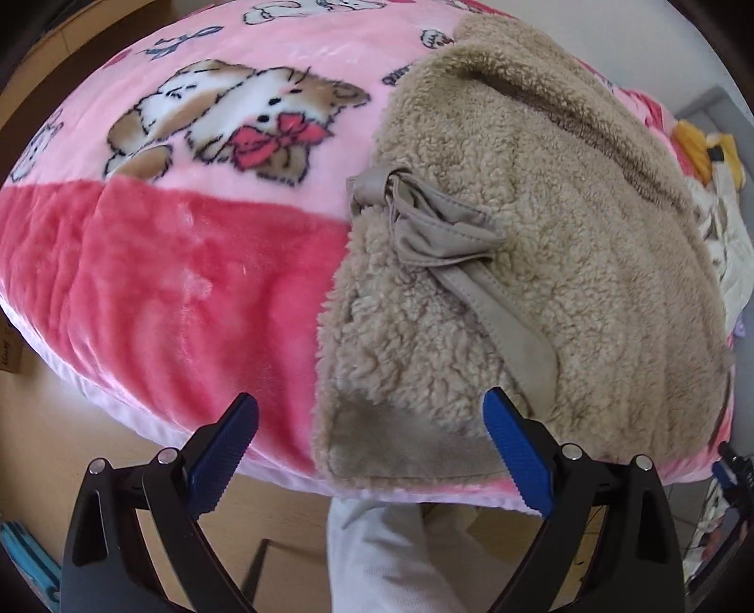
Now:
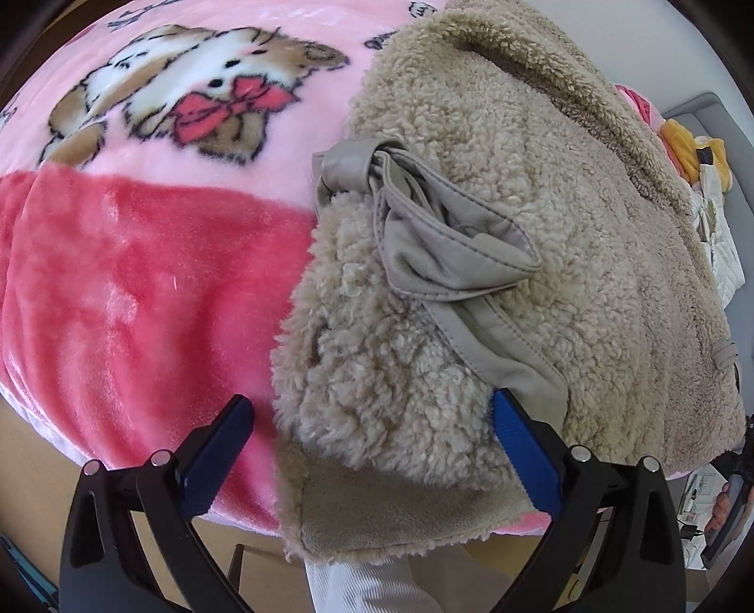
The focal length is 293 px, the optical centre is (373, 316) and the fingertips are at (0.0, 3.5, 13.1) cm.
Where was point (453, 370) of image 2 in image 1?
[450, 324]
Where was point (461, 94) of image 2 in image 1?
[460, 123]
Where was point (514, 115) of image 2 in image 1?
[505, 136]
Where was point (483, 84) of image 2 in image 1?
[480, 111]
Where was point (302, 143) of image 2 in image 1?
[337, 169]
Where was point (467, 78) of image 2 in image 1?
[467, 107]
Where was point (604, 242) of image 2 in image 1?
[584, 235]
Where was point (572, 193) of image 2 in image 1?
[555, 197]
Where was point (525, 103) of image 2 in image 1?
[518, 124]
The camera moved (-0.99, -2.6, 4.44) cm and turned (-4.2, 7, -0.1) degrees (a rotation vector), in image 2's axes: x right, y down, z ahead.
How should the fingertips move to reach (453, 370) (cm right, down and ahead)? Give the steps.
Same point in image 1: (450, 324)
Lens distortion: small
With the camera's turn undone = (450, 324) rotated by (4.2, -7, 0.1) degrees = (413, 303)
Disparity in y = 303 − 370 = -67 px
Pixels from centre = 303 − 316 = -13 px
Depth = (focal length × move down − pixels from centre × move ahead) ÷ disparity = (293 × (-2.6) − (-13) × 4.44) ÷ (-67) = (-761.8 − (-57.72)) ÷ (-67) = -704.08 ÷ (-67) = 10.5 cm
Right of the camera = (x − centre x) × depth ÷ focal length = (453 − 373) × 10.5 ÷ 293 = 2.9 cm
Down from the camera = (y − centre y) × depth ÷ focal length = (370 − 316) × 10.5 ÷ 293 = 1.9 cm
From the fingertips = (right, down, depth) − fingertips = (2.9, 1.9, 10.5) − (0.0, 3.5, 13.1) = (2.9, -1.6, -2.6) cm
Between the fingers? no
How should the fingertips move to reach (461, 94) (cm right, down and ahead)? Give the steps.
Same point in image 1: (460, 123)
Lens distortion: large, but it mostly cancels out here
With the camera's turn undone = (460, 123) rotated by (4.2, -7, 0.1) degrees = (426, 97)
Disparity in x = 426 − 461 = -35 px
Pixels from centre = 426 − 373 = 53 px
Depth = (focal length × move right − pixels from centre × move ahead) ÷ disparity = (293 × (-0.99) − 53 × 4.44) ÷ (-35) = (-290.07 − 235.32) ÷ (-35) = -525.39 ÷ (-35) = 15.0 cm
Right of the camera ≈ 6.0 cm
Down from the camera ≈ -15.3 cm
From the fingertips = (right, down, depth) − fingertips = (6.0, -15.3, 15.0) − (0.0, 3.5, 13.1) = (6.0, -18.8, 1.9) cm
Between the fingers? no
